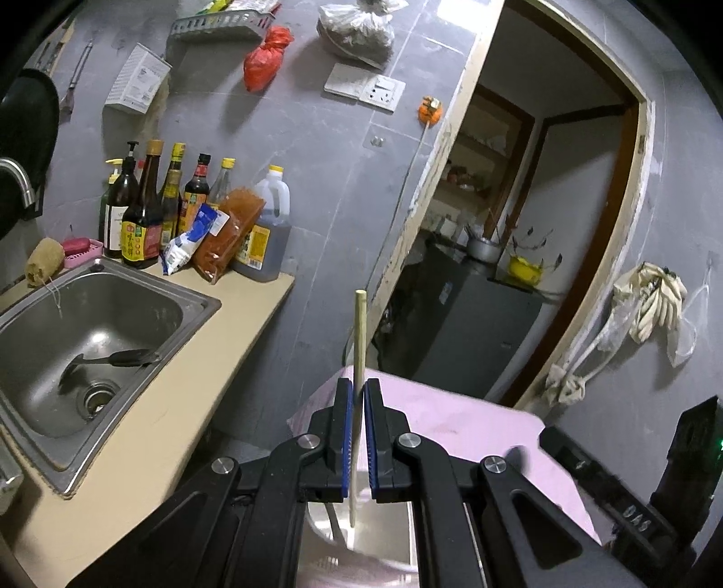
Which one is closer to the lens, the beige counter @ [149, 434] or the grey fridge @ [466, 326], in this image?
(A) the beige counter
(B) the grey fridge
(A)
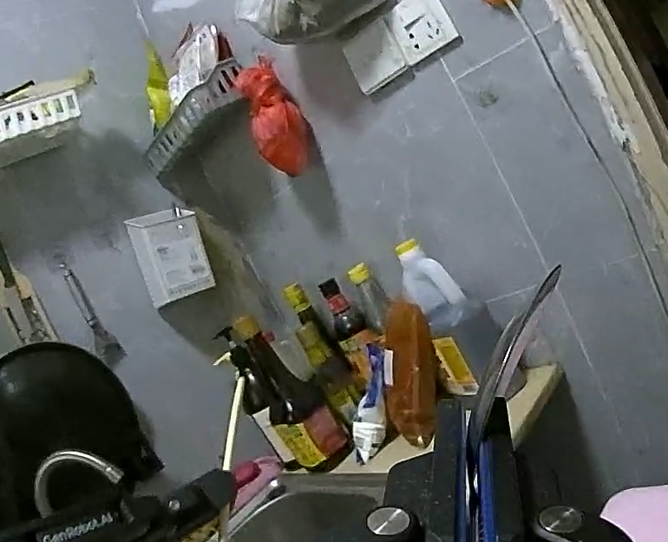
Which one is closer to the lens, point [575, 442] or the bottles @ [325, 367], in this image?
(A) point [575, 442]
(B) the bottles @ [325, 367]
(A)
